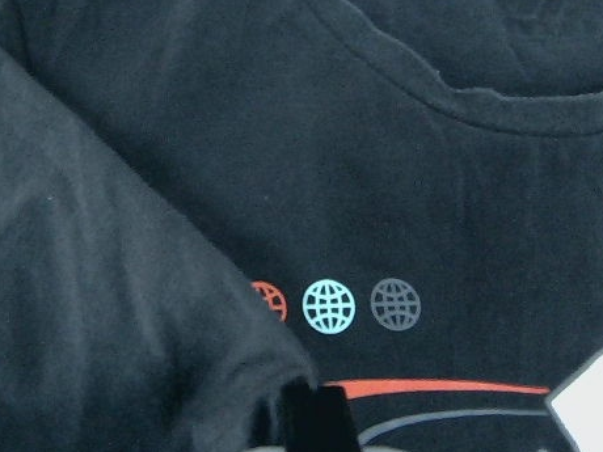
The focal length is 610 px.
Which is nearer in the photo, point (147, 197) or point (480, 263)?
point (147, 197)

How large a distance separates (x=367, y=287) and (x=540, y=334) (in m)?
0.076

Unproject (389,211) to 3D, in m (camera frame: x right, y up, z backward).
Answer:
(0.036, 0.006, -0.253)

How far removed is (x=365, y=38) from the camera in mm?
264

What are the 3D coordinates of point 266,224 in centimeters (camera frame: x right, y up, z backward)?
(-1.4, 0.1, -23.9)

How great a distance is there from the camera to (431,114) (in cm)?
26.5

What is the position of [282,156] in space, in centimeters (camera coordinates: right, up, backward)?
(-0.8, 2.8, -24.6)

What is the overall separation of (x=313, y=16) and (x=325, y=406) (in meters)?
0.179

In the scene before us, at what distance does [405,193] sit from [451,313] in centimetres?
5.2

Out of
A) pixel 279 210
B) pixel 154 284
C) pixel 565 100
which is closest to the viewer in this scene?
pixel 154 284

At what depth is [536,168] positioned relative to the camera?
27.1 cm

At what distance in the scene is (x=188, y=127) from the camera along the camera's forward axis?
0.241 meters

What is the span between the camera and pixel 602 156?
280 millimetres

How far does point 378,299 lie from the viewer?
0.245 meters

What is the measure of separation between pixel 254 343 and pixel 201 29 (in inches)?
5.41

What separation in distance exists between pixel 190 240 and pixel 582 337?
0.552ft

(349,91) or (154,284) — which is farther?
(349,91)

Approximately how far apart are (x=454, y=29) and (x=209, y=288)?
16.5cm

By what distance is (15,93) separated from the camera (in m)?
0.226

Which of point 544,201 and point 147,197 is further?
point 544,201

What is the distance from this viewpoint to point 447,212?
0.850 ft

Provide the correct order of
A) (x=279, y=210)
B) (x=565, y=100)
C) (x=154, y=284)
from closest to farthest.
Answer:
(x=154, y=284) < (x=279, y=210) < (x=565, y=100)

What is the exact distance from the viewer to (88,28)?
24.1 cm
